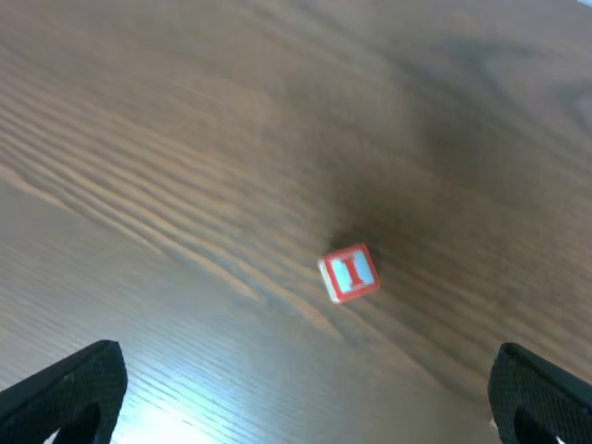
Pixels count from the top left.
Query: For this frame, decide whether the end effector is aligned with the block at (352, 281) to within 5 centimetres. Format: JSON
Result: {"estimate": false}
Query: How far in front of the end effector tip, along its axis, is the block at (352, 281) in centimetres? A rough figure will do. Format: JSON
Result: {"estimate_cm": 14}
